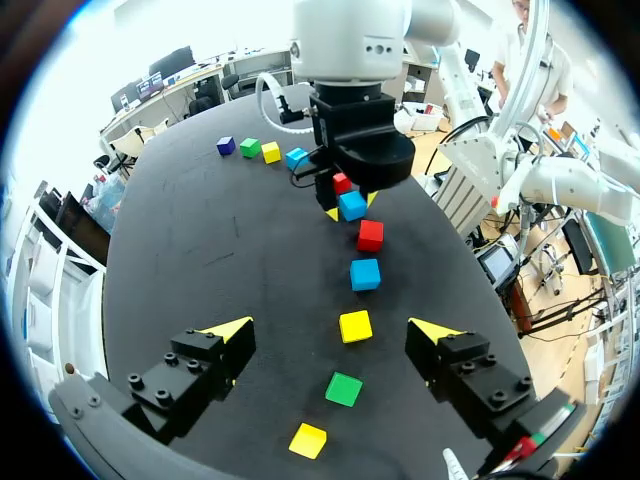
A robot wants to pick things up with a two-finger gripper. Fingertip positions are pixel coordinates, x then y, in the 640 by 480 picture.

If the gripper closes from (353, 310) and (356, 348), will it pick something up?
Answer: Yes

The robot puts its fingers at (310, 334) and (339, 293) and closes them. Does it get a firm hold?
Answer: No

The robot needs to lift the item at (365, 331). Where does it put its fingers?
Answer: [[331, 331], [375, 325]]

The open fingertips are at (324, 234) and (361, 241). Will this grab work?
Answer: No

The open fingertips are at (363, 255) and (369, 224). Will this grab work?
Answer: Yes

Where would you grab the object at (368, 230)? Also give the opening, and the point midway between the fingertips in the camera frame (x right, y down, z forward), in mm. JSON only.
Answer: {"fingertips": [[350, 236], [386, 242]], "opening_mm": 52, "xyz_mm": [55, -7, 293]}

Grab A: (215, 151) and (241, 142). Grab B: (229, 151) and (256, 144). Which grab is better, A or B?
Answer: A

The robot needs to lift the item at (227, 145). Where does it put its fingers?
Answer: [[216, 152], [238, 145]]

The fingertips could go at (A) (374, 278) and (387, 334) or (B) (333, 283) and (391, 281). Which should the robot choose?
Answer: B

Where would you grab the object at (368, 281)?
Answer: [[341, 281], [382, 276]]

